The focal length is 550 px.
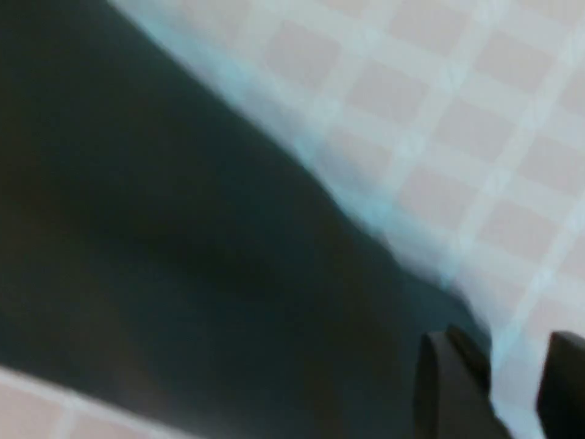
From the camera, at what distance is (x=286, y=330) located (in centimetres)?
27.7

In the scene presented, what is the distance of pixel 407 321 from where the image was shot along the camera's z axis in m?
0.28

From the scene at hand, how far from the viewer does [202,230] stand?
26.7 centimetres

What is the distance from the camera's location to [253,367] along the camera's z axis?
10.91 inches

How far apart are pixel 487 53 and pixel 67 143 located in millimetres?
202

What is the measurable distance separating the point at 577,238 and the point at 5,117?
281 mm

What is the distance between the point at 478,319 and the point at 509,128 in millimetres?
96

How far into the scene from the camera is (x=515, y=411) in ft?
0.95

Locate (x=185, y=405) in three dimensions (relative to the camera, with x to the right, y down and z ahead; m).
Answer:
(-0.054, 0.094, 0.279)

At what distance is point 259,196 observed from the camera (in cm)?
26.6

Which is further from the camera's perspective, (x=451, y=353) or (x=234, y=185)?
(x=234, y=185)

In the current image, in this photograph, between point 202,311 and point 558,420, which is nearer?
point 558,420

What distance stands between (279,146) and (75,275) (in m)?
0.12

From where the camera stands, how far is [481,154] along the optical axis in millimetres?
271

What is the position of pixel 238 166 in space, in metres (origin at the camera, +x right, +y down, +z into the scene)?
(-0.026, -0.025, 0.264)

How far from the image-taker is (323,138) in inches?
10.56

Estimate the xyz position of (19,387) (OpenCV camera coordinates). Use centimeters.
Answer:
(-13.7, 8.5, 27.9)

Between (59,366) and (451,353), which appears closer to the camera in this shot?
(451,353)

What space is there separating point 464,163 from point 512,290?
2.76 inches

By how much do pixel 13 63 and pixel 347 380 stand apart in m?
0.22

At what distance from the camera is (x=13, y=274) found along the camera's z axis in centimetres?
26.6
